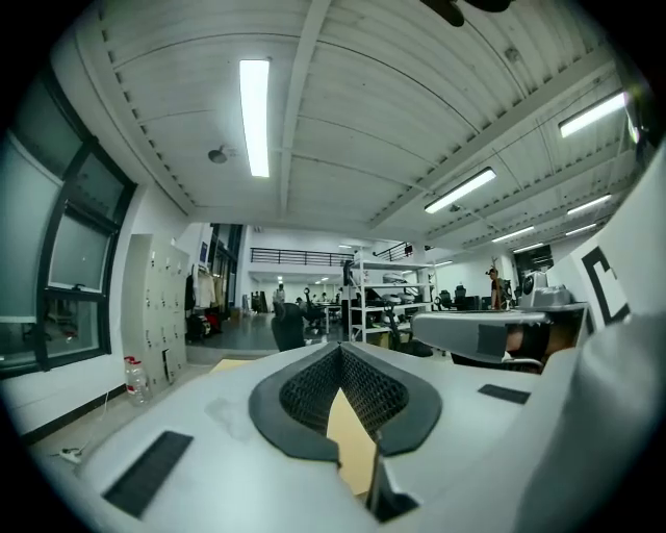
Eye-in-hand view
Q1. ok so the surface at x=305, y=201 and the surface at x=326, y=163, which one is further away from the camera in this shot
(A) the surface at x=326, y=163
(B) the surface at x=305, y=201
A1. (B)

Q2. How far off is the surface at x=388, y=137 from whoever took this picture?
(A) 21.3 ft
(B) 9.8 ft
(C) 46.1 ft
(D) 4.5 ft
A2. (D)

Q3. Can you estimate how far the surface at x=302, y=158 is from the surface at x=326, y=163?
(A) 0.5 ft
(B) 1.0 ft
A3. (B)

Q4. nearer the camera? the surface at x=265, y=261 or the surface at x=413, y=264
(A) the surface at x=265, y=261
(B) the surface at x=413, y=264
A4. (B)

Q5. How far does the camera sit from the surface at x=302, y=158?
(A) 9.1 ft
(B) 5.5 ft
A5. (B)

Q6. From the camera, how far is the surface at x=346, y=124?
(A) 6.0 ft
(B) 4.1 ft
(C) 8.7 ft
A6. (B)

